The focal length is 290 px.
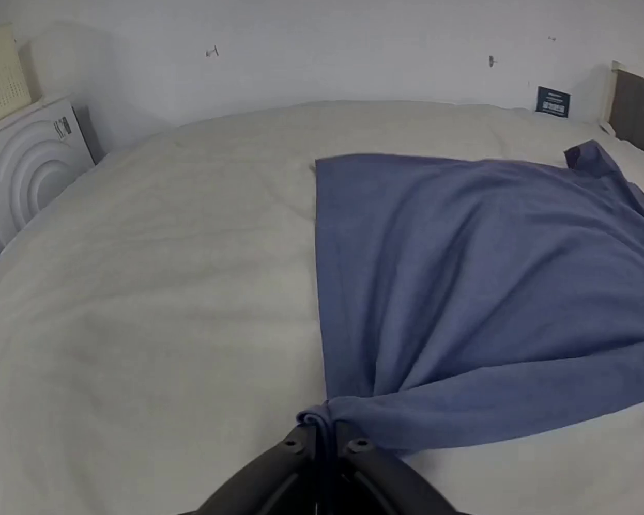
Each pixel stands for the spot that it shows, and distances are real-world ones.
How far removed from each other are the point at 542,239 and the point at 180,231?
1.259ft

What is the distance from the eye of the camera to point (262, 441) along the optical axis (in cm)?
14.4

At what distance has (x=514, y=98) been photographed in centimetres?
87.5

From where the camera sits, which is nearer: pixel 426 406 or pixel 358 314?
pixel 426 406

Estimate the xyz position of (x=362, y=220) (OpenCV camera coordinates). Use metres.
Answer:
(0.039, -0.036, 0.281)

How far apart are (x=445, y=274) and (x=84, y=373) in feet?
1.013

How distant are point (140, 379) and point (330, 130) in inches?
21.51

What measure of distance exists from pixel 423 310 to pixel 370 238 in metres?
0.089

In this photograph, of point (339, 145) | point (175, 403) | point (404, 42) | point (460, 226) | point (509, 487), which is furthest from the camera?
point (404, 42)

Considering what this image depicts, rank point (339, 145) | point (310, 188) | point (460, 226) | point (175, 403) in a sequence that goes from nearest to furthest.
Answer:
point (175, 403) < point (460, 226) < point (310, 188) < point (339, 145)

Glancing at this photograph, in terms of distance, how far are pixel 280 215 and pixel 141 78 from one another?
3.582 feet

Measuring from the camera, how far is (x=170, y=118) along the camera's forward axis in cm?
99.4

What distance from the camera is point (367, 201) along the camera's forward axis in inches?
11.91

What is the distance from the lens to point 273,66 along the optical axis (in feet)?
2.914

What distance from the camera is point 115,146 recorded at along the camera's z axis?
105.0 cm

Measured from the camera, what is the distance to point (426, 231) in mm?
244

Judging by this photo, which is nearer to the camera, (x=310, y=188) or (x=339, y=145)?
(x=310, y=188)

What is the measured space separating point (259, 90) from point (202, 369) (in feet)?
3.369

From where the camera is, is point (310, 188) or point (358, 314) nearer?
point (358, 314)

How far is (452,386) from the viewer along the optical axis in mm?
139

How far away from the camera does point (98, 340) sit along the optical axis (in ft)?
0.683

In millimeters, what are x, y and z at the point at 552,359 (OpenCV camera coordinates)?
(156, 63, 150)

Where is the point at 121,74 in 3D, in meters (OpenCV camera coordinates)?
(-0.781, -0.762, 0.856)
